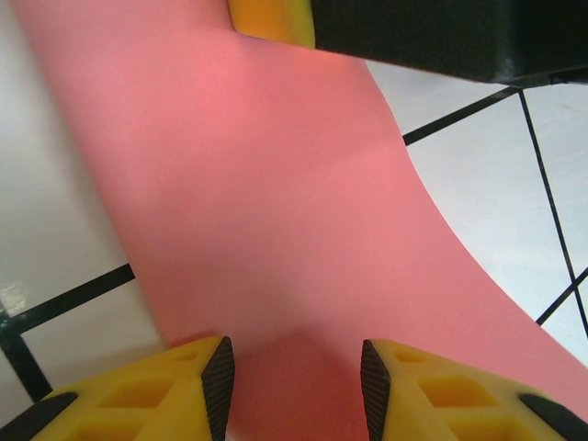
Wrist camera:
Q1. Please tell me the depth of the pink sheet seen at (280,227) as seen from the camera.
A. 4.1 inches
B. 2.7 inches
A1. A. 4.1 inches

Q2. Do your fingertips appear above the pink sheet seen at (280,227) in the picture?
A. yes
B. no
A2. B. no

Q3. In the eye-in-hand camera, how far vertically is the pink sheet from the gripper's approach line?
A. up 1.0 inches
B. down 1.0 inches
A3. A. up 1.0 inches

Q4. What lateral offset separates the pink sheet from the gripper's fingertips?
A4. left 0.2 inches

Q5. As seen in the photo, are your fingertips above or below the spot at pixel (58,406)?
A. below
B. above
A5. B. above

